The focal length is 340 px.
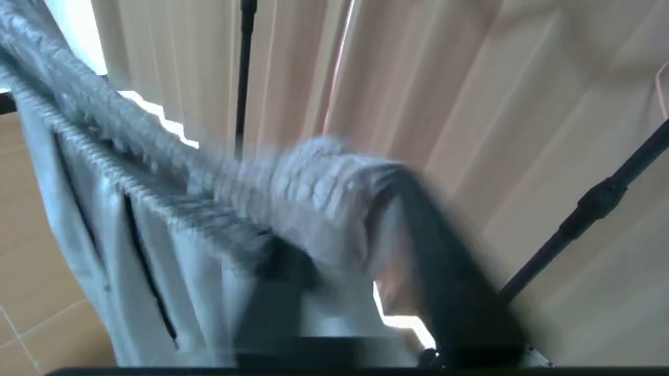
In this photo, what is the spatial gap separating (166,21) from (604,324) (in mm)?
1458

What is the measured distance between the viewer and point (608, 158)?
58.0 cm

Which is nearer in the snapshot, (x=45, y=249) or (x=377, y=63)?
(x=377, y=63)

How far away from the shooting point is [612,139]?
1.855ft

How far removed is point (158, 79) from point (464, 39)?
45.61 inches

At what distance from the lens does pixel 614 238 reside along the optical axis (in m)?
0.639

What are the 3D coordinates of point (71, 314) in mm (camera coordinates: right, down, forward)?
(-750, 357, 953)

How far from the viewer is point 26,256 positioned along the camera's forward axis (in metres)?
1.051

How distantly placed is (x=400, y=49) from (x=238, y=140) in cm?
64.1

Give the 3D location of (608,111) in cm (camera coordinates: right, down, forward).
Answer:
(44.9, -12.9, 55.4)

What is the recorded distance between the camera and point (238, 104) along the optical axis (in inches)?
40.52

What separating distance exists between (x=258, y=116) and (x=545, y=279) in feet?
2.890

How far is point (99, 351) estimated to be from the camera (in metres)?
0.901

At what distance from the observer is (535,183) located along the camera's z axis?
67.8 centimetres

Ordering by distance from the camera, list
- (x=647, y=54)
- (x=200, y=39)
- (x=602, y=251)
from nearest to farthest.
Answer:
(x=647, y=54), (x=602, y=251), (x=200, y=39)

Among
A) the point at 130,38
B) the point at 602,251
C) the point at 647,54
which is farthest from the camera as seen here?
the point at 130,38

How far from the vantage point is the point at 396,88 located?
0.727m

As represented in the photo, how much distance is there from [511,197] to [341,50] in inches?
19.35

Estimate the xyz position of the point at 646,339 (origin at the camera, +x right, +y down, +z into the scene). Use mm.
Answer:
(632, 306, 689)

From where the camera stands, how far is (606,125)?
56.3cm

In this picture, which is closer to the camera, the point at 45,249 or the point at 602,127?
the point at 602,127

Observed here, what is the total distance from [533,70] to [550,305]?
21.28 inches

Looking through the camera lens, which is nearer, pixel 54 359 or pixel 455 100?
pixel 455 100
